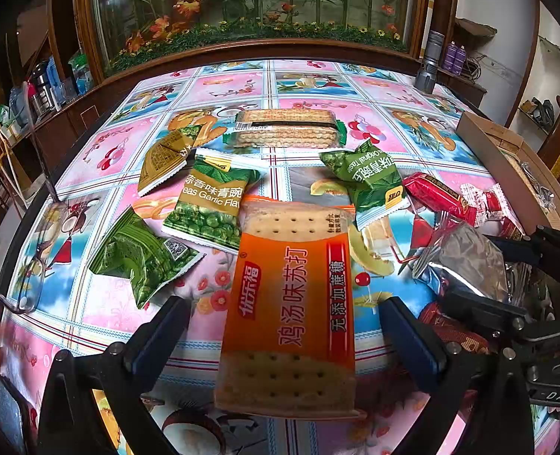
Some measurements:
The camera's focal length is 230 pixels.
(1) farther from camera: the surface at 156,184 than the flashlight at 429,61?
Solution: Nope
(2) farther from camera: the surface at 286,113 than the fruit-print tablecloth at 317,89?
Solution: Nope
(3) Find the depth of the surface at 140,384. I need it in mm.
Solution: 55 mm
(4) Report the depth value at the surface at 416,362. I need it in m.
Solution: 0.066 m
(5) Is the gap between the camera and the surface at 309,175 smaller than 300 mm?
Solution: Yep
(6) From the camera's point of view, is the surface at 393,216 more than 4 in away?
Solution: Yep
